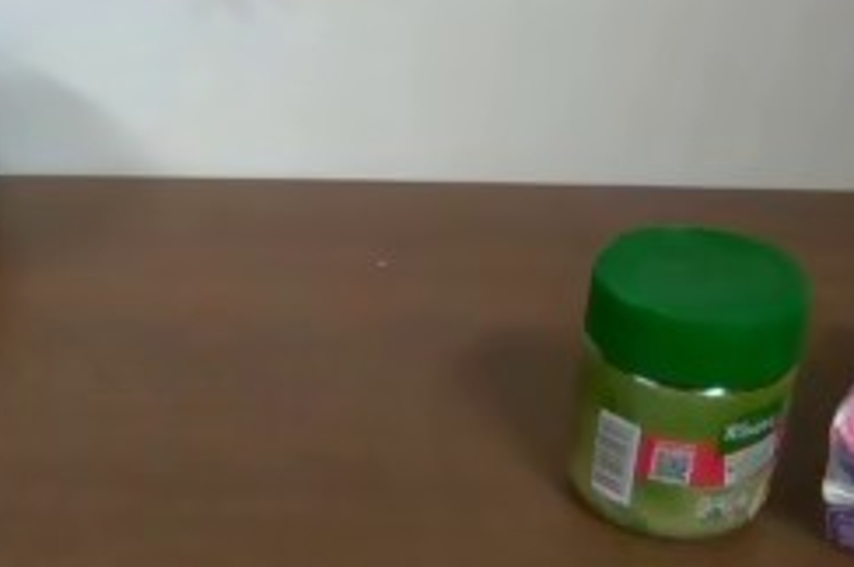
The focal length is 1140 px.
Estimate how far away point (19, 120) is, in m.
0.62
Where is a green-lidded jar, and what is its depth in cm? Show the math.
Location: (698, 302)
Endpoints: (661, 532), (711, 231)
Span in the image = √((711 − 661)² + (532 − 231)²) = 305 px
Actual span ≈ 9.7 cm
Depth = focal length × actual span ÷ span in the image = 1140 × 9.7 ÷ 305 = 36.3 cm
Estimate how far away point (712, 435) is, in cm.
34.2
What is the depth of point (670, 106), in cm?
60.5
